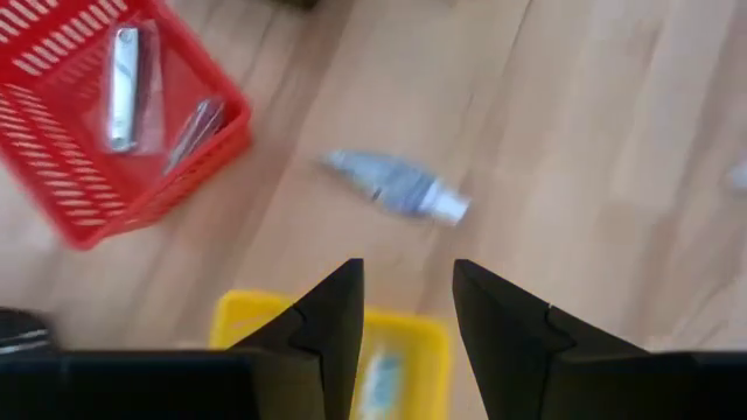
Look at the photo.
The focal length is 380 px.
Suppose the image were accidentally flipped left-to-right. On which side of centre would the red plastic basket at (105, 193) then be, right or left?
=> right
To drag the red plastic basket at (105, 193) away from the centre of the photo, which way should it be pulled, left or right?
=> left
